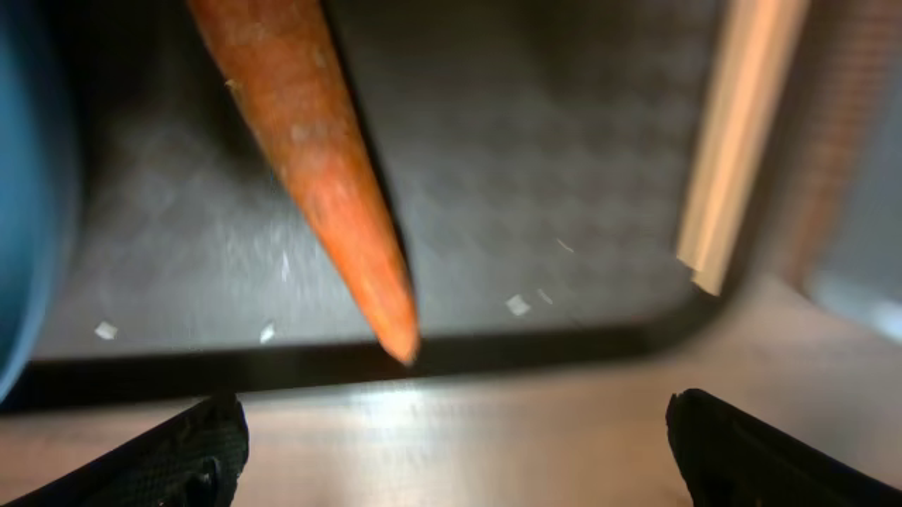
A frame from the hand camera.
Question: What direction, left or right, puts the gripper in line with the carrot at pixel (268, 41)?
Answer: Left.

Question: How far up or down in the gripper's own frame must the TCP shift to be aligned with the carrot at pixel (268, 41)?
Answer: Up 7.0 centimetres.

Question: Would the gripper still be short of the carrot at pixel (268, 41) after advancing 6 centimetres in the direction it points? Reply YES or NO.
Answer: NO.

